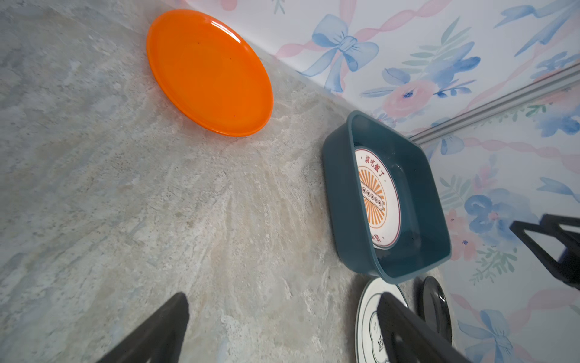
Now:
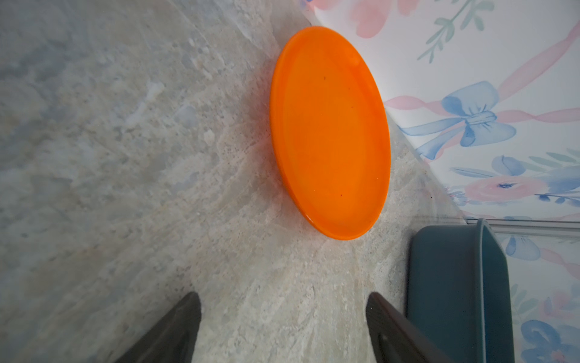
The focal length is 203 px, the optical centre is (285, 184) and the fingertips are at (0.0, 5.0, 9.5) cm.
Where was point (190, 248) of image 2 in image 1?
[121, 144]
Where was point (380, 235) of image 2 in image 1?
[285, 144]
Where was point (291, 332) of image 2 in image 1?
[211, 195]
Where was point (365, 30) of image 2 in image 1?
[228, 5]
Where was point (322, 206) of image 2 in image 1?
[216, 121]
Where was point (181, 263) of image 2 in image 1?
[117, 151]
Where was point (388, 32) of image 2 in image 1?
[242, 1]
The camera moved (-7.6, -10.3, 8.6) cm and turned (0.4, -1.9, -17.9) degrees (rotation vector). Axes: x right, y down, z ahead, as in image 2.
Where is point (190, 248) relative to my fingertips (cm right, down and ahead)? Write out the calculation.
In image 1: (121, 144)
Lens distortion: small
With the camera's turn undone = (121, 144) rotated by (-0.4, 1.9, 17.9) degrees = (151, 100)
Shift in y = 100 − 248 = -148 px
Pixels from centre = 100 − 184 = -84 px
Depth = (focal length × move down − pixels from centre × move ahead) ÷ shift = (203 × (-10.3) − (-84) × 8.6) ÷ (-148) = (-2090.9 − (-722.4)) ÷ (-148) = -1368.5 ÷ (-148) = 9.2 cm
Right of the camera ≈ -4.4 cm
Down from the camera ≈ 2.7 cm
Offset = (right, down, depth) − fingertips = (-4.4, 2.7, 9.2) − (0.0, 5.0, 9.5) = (-4.4, -2.3, -0.3) cm
If I closed now, would that point be between the fingertips? no
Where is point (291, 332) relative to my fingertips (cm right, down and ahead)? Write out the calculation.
In image 1: (211, 195)
Lens distortion: small
With the camera's turn undone = (211, 195) rotated by (-0.4, 1.9, 17.9) degrees = (218, 174)
Shift in y = 174 − 332 = -158 px
Pixels from centre = 174 − 184 = -10 px
Depth = (focal length × move down − pixels from centre × move ahead) ÷ shift = (203 × (-10.3) − (-10) × 8.6) ÷ (-158) = (-2090.9 − (-86)) ÷ (-158) = -2004.9 ÷ (-158) = 12.7 cm
Right of the camera ≈ 0.4 cm
Down from the camera ≈ 8.6 cm
Offset = (right, down, depth) − fingertips = (0.4, 8.6, 12.7) − (0.0, 5.0, 9.5) = (0.4, 3.6, 3.2) cm
If I closed now, would that point be between the fingertips? no
